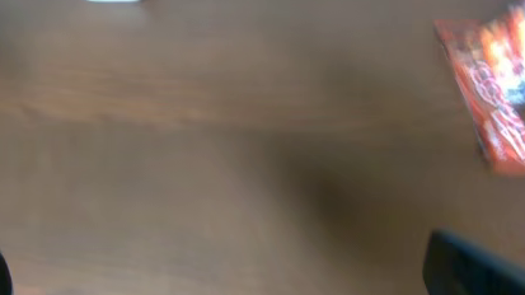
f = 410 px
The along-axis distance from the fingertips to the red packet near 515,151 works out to 10.4 inches.
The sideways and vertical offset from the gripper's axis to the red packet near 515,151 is 11.3 inches to the right and 4.3 inches down.
